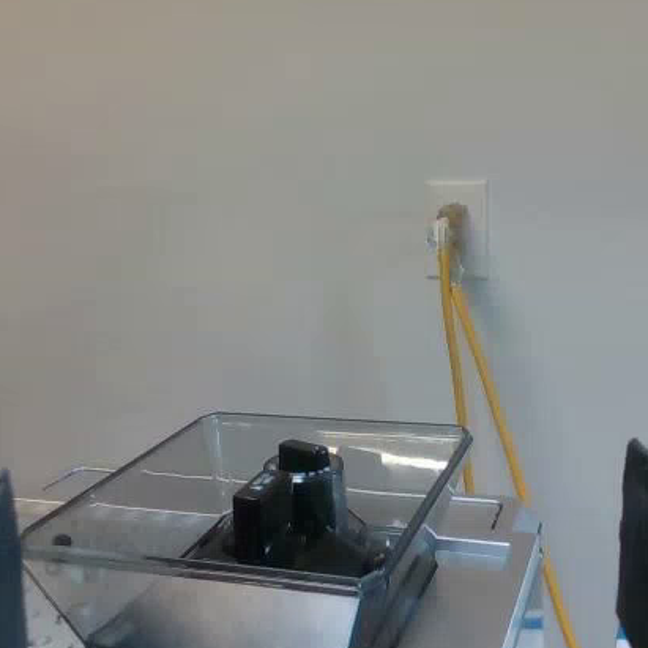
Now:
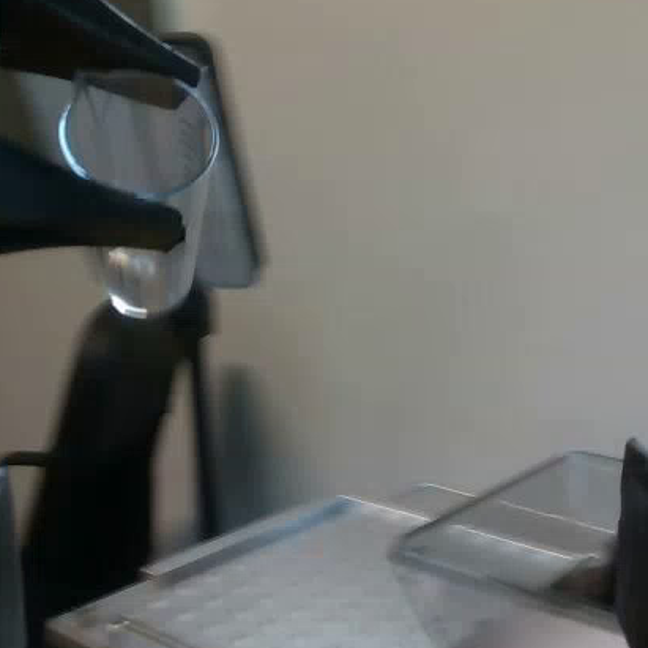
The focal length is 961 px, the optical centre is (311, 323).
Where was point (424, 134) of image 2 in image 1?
[54, 106]
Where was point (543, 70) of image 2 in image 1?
[165, 36]
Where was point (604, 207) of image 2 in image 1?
[240, 169]
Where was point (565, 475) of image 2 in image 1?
[208, 436]
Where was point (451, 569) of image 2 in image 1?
[88, 554]
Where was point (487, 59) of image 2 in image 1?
[109, 26]
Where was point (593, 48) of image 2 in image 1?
[210, 13]
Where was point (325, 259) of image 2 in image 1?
out of view
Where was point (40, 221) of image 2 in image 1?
moved
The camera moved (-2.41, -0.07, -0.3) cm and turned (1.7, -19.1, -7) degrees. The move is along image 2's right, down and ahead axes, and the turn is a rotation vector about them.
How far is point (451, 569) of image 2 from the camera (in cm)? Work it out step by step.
Same point in image 1: (88, 554)
Lens distortion: small
Corrected for the turn = (88, 554) rotated by (-1.7, 19.1, 7) degrees = (384, 569)
Disparity in x = 384 - 451 = -67 px
Pixels from centre = 384 - 311 = 73 px
Depth = (focal length * move right - pixels from centre * move ahead) / disparity = (961 * (-2.41) - 73 * (-0.3)) / (-67) = (-2316.01 - (-21.9)) / (-67) = -2294.11 / (-67) = 34.2 cm
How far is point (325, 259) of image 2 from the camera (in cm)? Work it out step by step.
Same point in image 1: out of view, so can't triangulate
Estimated depth ≈ 156.0 cm
